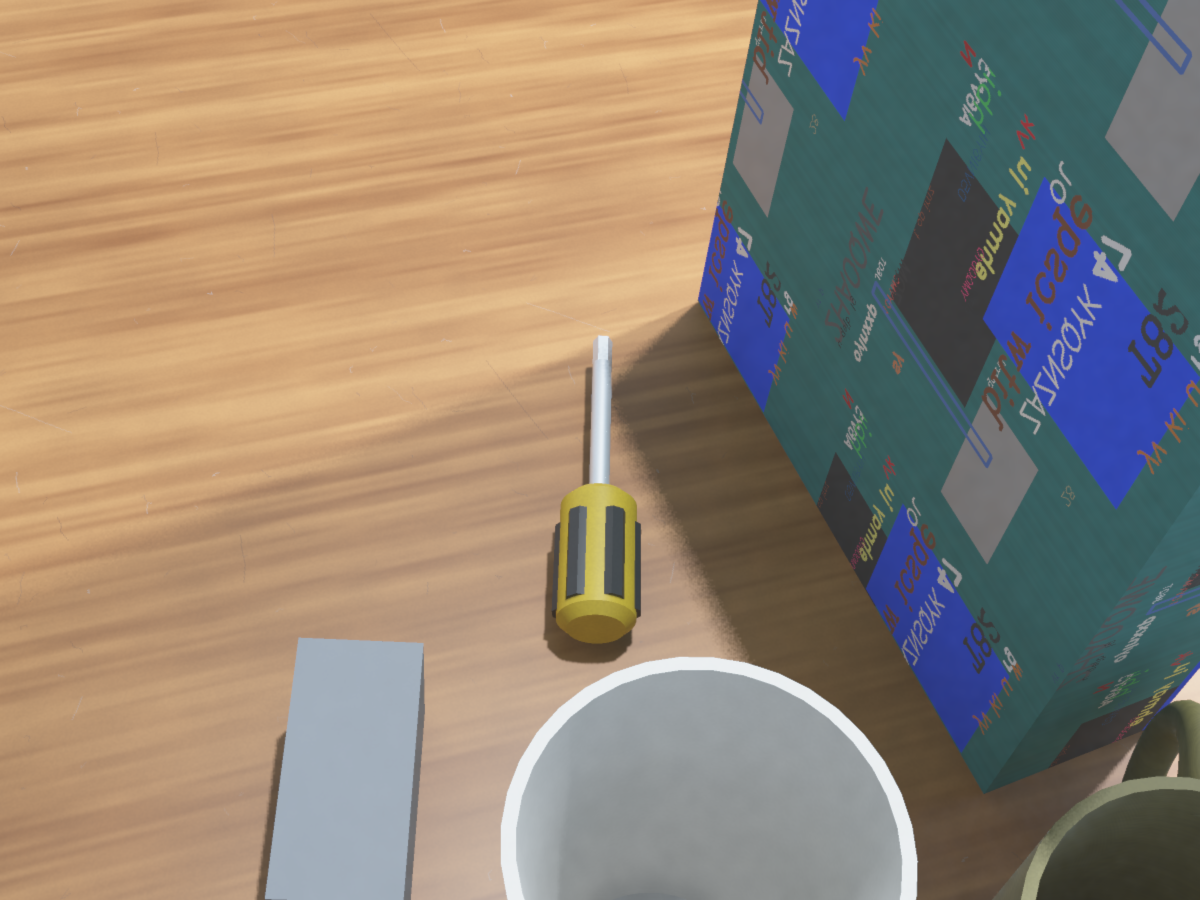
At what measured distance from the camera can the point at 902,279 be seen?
0.40m

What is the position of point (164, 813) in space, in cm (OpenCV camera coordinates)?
(-11.5, 9.6, 42.0)

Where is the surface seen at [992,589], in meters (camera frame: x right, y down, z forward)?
(0.100, 0.035, 0.405)

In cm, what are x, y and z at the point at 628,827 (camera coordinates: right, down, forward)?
(0.7, 9.1, 38.5)

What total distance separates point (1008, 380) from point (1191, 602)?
69mm

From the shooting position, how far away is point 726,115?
1.939ft

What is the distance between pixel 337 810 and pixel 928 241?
19.8cm

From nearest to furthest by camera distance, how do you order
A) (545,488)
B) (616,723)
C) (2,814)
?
(616,723) < (2,814) < (545,488)

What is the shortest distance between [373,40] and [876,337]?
266 mm

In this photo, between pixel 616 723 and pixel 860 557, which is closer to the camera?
pixel 616 723

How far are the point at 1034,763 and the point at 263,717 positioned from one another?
0.21 m

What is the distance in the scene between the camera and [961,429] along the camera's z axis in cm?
39.7

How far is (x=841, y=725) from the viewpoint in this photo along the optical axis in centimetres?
33.4

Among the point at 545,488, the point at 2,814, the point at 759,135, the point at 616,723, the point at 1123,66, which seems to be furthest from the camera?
the point at 545,488

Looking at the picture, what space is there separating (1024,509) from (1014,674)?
5.1 centimetres

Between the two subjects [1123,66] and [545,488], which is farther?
[545,488]

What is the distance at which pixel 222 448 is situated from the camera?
48.8 centimetres

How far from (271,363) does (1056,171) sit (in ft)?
0.88

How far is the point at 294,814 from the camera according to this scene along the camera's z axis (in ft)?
1.25

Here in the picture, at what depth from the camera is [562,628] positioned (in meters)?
0.45

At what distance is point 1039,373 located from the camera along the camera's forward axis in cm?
35.7

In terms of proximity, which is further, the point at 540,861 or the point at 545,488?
the point at 545,488

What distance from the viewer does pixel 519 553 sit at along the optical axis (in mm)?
475
